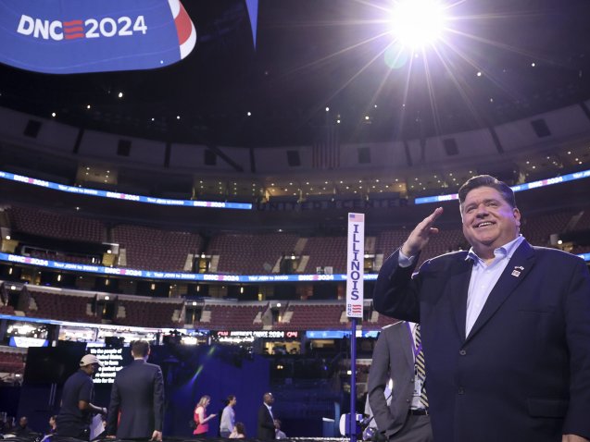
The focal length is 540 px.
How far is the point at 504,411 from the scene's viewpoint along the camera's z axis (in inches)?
83.9

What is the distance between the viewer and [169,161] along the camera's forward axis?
39.0 metres

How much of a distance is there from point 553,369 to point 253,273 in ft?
117

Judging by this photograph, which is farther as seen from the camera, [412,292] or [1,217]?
[1,217]

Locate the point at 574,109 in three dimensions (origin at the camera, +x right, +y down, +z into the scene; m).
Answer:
(17.35, -6.93, 33.67)

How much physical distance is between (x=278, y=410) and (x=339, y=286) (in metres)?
19.1

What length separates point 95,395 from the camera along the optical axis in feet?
49.2

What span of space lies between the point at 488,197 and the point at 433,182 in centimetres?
3818

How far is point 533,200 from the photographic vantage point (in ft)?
119

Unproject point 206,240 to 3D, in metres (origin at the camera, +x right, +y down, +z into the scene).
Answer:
(-6.69, 1.50, 40.49)

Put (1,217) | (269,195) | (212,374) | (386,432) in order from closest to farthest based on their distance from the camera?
(386,432), (212,374), (1,217), (269,195)

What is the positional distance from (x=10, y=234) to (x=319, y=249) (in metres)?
20.6

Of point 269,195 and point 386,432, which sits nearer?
point 386,432

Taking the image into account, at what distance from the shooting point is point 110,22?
6884mm

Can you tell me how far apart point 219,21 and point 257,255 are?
61.0 ft

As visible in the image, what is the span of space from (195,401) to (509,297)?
43.2ft

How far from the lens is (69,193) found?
36.1 metres

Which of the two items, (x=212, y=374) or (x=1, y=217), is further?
(x=1, y=217)

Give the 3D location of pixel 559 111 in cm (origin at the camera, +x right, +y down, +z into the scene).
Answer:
(1667, -691, 3416)

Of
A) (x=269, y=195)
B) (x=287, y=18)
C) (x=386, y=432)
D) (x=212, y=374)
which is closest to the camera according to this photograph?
(x=386, y=432)

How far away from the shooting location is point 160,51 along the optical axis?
7.12m

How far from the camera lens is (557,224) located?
34.4 metres

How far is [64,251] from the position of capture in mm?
36077
